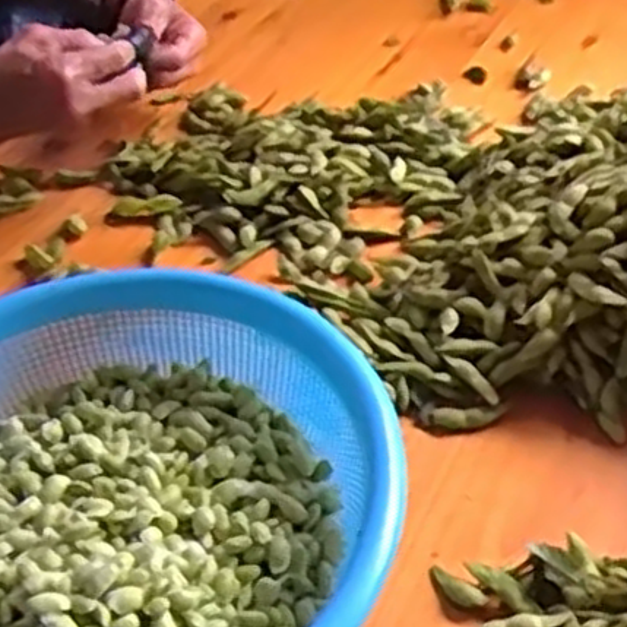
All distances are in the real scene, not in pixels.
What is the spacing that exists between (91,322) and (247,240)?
18.1 centimetres

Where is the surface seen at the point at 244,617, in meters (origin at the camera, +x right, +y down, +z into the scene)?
(-0.030, 0.135, 0.439)

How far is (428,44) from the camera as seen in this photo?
3.004ft

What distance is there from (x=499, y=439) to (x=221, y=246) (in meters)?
0.26

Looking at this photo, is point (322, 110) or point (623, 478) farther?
point (322, 110)

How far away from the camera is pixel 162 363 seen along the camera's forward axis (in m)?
0.56

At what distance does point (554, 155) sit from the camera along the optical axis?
68.7 cm

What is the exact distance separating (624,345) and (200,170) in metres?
0.35

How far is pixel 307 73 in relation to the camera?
2.863ft

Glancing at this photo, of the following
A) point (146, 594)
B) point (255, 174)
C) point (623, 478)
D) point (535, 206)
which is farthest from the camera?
point (255, 174)

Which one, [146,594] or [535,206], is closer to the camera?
[146,594]

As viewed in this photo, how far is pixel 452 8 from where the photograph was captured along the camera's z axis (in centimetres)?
95.3

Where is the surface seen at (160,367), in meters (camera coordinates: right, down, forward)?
(-0.086, 0.031, 0.562)

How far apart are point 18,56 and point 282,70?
24.7cm

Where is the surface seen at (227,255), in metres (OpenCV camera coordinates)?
(-0.061, -0.041, 0.711)

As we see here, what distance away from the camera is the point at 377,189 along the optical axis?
73.3 cm

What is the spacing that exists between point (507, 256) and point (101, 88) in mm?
323

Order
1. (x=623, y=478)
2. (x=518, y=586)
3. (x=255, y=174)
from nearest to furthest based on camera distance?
1. (x=518, y=586)
2. (x=623, y=478)
3. (x=255, y=174)

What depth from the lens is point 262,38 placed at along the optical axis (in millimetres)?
946

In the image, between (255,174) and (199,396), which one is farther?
(255,174)

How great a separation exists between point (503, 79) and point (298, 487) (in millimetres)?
489

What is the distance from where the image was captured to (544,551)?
1.565ft

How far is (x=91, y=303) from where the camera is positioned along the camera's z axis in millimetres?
546
